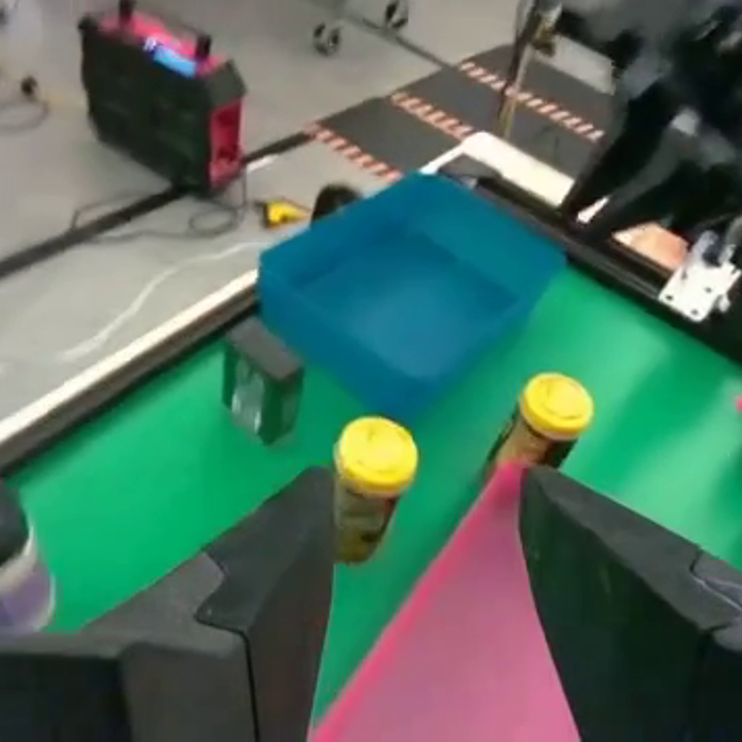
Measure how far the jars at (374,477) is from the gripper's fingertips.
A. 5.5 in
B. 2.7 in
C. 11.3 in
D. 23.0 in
C. 11.3 in

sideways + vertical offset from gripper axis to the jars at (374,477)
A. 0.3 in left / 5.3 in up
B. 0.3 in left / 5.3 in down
B. 0.3 in left / 5.3 in down

